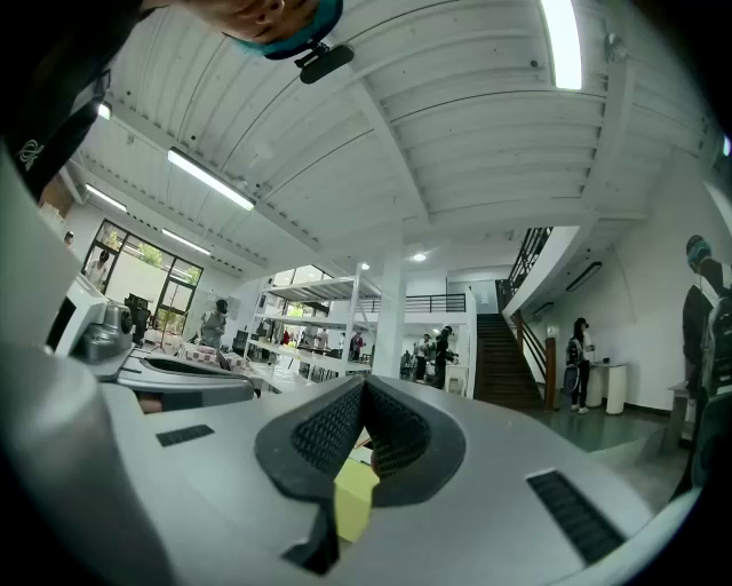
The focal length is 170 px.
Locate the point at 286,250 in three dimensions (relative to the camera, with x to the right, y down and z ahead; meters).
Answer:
(-1.644, -0.889, 3.406)

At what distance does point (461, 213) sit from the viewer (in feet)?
5.70

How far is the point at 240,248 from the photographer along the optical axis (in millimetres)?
3481

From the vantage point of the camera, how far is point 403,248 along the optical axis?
2.03 metres

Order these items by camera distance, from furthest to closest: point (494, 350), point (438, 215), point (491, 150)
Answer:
point (494, 350)
point (438, 215)
point (491, 150)

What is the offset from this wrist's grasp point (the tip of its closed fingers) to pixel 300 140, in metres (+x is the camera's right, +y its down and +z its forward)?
(-0.598, -1.483, 1.152)

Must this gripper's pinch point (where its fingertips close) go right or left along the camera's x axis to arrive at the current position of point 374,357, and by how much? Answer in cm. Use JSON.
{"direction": "right", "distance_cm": 11.0}

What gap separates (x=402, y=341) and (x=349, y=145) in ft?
6.70

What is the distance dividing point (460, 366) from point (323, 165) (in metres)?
4.03

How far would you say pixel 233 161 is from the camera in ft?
4.70

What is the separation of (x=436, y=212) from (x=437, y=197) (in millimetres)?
219

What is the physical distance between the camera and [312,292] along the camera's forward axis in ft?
7.73

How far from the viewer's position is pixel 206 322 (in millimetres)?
2066

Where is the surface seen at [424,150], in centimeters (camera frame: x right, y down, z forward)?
(53.9, -127.0, 124.6)

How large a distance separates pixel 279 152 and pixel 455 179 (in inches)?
71.55

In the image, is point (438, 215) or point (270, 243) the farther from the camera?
point (270, 243)

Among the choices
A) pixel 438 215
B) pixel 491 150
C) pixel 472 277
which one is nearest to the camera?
pixel 491 150

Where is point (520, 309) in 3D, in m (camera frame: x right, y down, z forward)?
(4.146, 0.460, 3.656)

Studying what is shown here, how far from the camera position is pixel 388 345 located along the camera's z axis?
170.7 cm

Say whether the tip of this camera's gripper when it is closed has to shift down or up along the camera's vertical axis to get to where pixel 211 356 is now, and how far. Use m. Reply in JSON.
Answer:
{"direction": "down", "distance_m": 0.726}

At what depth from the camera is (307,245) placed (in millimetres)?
2810

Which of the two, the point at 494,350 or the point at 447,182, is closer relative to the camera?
the point at 447,182

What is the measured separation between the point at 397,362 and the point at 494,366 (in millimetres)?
2767

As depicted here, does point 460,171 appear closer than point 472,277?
Yes

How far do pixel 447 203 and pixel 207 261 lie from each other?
546.8 cm

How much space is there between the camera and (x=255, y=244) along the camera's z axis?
330.0 centimetres

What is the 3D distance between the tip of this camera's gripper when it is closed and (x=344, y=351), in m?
1.41
